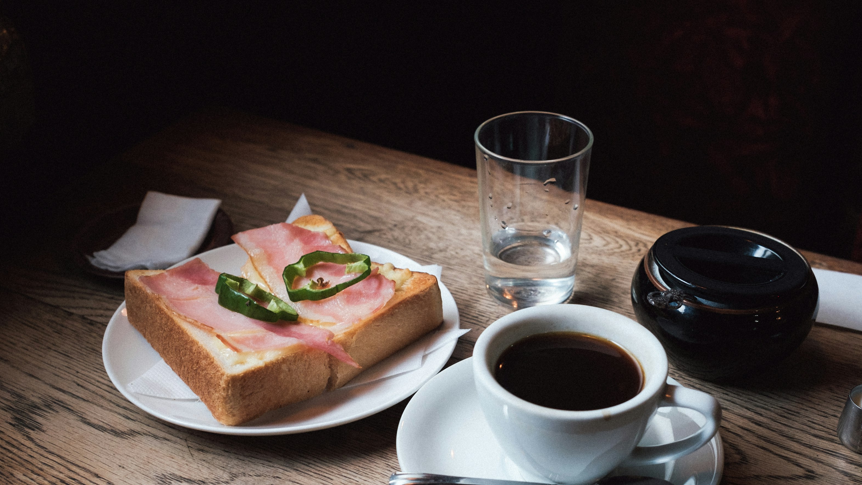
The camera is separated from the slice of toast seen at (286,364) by 45.2 centimeters.
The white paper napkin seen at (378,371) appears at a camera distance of 48.7 centimeters.
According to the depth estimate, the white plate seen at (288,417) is 45.4 centimeters from the camera.
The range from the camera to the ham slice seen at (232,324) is 47.6 centimeters.
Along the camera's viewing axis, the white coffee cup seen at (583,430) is 36.5 centimeters out.
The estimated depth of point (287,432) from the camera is 43.7 centimeters.
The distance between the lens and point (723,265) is 46.9 centimeters.
